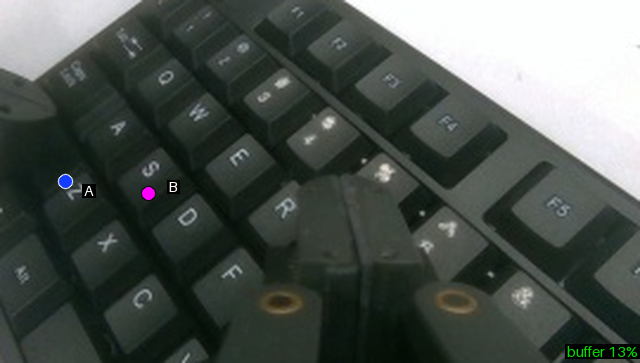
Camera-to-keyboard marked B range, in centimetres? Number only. 12.5
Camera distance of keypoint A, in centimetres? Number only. 13.2
